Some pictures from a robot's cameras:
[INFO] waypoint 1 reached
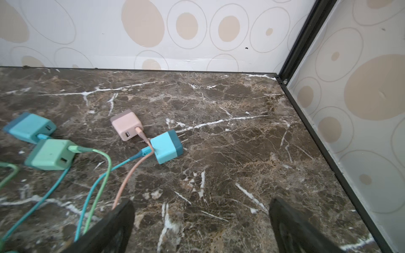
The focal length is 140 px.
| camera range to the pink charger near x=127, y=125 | 10.0 inches. |
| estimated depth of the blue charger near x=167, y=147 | 9.1 inches. |
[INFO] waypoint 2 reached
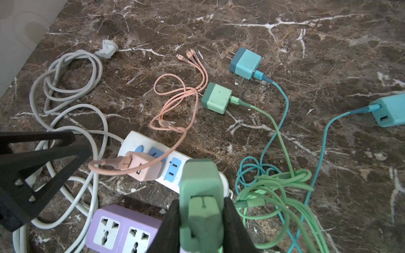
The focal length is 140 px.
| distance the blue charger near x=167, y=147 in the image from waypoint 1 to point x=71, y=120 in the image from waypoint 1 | 8.6 inches. |
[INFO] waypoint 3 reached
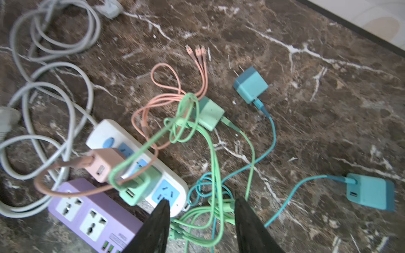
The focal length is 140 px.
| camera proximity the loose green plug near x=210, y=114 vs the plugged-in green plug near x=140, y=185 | The plugged-in green plug. |
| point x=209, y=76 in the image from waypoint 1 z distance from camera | 16.0 inches. |
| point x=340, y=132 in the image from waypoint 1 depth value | 12.2 inches. |
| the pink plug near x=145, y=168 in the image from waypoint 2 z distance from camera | 6.6 inches. |
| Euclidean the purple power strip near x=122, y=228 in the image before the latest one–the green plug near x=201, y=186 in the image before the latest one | 8.0 inches. |
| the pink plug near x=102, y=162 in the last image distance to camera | 7.2 inches. |
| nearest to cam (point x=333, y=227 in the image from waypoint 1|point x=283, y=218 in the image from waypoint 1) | Point x=283, y=218 in the image from waypoint 1. |
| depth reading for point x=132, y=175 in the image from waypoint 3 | 6.5 inches. |
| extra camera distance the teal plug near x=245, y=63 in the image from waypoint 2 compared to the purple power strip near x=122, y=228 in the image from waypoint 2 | 2.1 inches. |
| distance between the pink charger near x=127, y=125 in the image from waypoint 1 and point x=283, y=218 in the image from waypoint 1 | 10.1 inches. |
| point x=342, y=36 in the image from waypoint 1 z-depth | 12.1 inches. |
